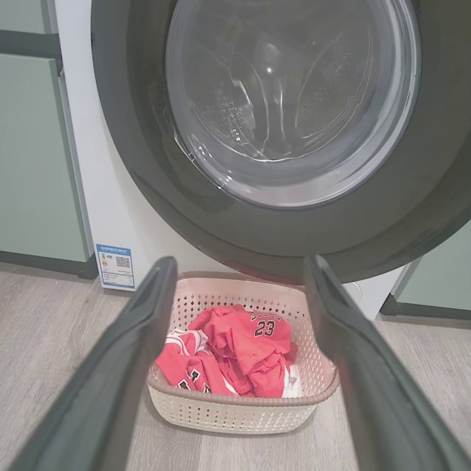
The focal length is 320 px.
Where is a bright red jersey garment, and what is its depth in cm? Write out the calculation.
Location: (248, 335)
Edges: (223, 306), (283, 386)
Apparent size = √((283 - 223)² + (386 - 306)²) = 100 px
Real size ≈ 17.7 cm
Depth = focal length × real size / apparent size = 320 × 17.7 / 100 = 56.6 cm
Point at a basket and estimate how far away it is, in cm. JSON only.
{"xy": [251, 416], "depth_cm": 45.3}
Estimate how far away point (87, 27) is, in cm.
40.9
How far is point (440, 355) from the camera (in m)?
0.718
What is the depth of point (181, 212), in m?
0.511
